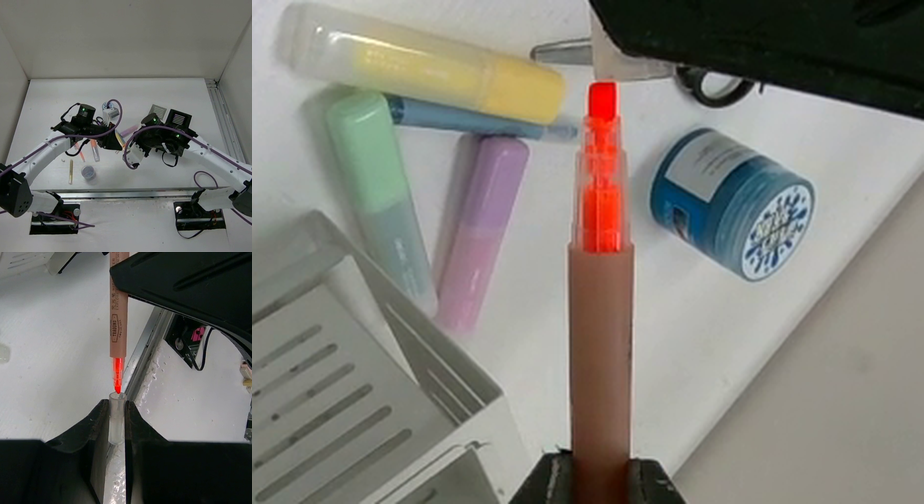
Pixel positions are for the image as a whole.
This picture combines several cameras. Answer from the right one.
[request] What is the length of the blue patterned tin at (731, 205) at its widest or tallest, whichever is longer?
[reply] around 9.1 centimetres
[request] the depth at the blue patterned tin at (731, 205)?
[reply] around 41.3 centimetres
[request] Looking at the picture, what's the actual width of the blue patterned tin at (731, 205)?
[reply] around 6.2 centimetres
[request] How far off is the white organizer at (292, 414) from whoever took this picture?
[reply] around 26.0 centimetres
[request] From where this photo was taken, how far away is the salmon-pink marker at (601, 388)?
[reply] around 13.3 centimetres
